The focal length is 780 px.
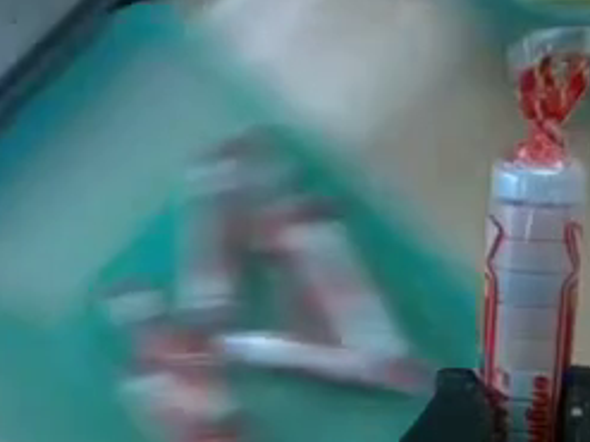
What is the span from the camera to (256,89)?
0.327 metres

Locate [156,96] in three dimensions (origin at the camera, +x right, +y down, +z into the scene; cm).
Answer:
(-5.6, -5.2, 34.7)

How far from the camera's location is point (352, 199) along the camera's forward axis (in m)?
0.286

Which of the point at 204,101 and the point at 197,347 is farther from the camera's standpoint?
the point at 204,101

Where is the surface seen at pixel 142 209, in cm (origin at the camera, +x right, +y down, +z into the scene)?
(-5.9, -0.4, 32.7)

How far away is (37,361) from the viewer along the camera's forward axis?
322 millimetres

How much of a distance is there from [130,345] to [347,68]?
13.5 cm

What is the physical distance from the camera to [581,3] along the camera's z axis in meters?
0.250

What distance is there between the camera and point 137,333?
0.302 metres

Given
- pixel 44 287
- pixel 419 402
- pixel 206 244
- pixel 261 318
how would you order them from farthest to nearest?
pixel 44 287 → pixel 206 244 → pixel 261 318 → pixel 419 402

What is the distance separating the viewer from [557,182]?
0.090 metres

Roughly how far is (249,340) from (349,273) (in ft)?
0.136

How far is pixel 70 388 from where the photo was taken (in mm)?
310

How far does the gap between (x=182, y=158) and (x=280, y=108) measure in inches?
1.76

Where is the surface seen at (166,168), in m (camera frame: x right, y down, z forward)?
(-0.050, -0.021, 0.329)

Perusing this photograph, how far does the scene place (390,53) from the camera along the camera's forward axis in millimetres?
305

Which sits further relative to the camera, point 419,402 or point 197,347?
point 197,347

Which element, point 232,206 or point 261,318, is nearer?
point 261,318

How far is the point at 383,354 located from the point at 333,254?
44 millimetres

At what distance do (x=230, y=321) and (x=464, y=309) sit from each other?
85mm

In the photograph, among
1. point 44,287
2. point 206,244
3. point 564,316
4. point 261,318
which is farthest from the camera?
point 44,287

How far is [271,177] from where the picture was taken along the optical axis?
30.5 centimetres

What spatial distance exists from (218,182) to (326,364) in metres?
0.093
